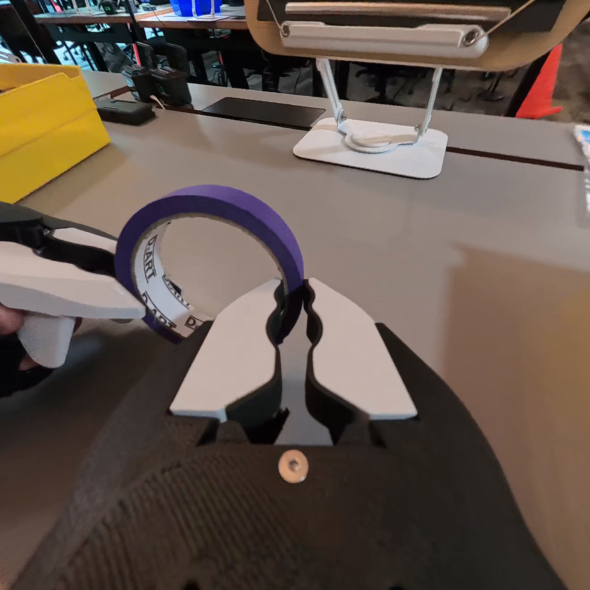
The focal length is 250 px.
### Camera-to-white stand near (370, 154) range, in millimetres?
386 millimetres from the camera.

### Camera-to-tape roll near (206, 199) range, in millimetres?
106 millimetres from the camera.

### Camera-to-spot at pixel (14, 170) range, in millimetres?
331 millimetres from the camera.

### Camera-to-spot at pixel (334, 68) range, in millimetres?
2381 millimetres from the camera.

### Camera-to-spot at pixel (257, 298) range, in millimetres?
109 millimetres from the camera.

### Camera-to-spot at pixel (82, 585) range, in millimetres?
37 millimetres from the camera.

